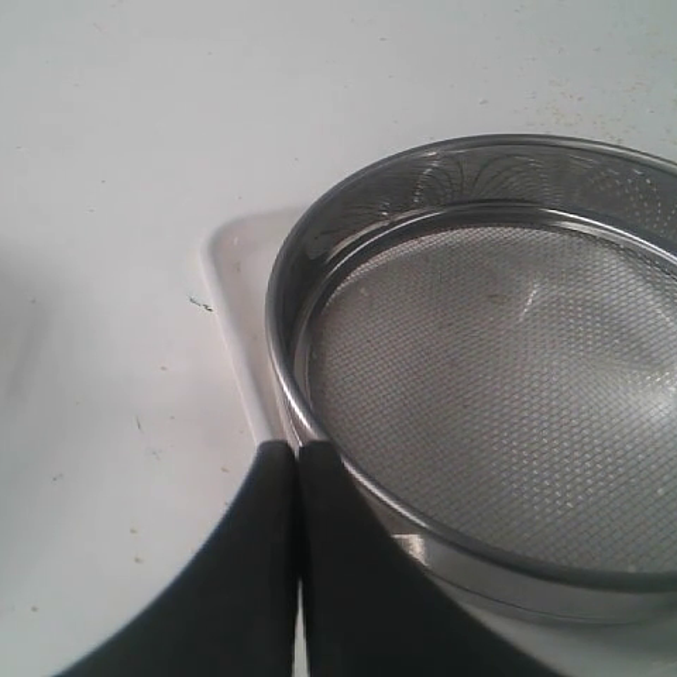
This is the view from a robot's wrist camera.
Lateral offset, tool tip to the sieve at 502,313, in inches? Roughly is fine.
4 inches to the right

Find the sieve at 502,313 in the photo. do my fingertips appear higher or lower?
lower

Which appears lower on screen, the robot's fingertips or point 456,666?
point 456,666

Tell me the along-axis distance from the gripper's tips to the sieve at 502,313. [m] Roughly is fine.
0.19 metres

